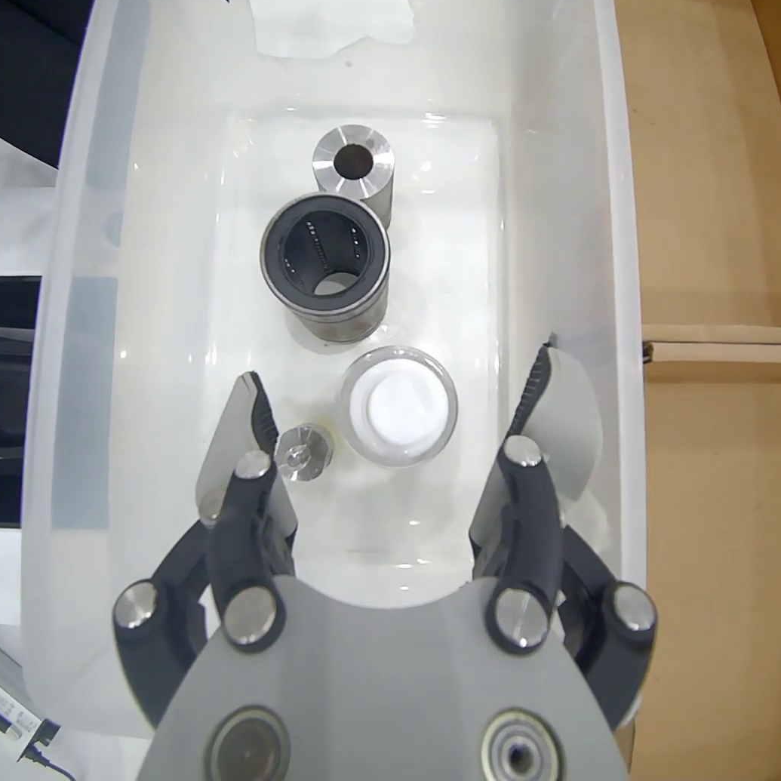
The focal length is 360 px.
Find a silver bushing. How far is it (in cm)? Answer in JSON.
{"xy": [353, 170], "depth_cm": 17.0}
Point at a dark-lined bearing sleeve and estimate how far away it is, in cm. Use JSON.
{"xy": [325, 267], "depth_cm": 19.8}
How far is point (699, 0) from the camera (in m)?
0.236
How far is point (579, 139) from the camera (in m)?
0.141
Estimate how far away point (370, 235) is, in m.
0.143
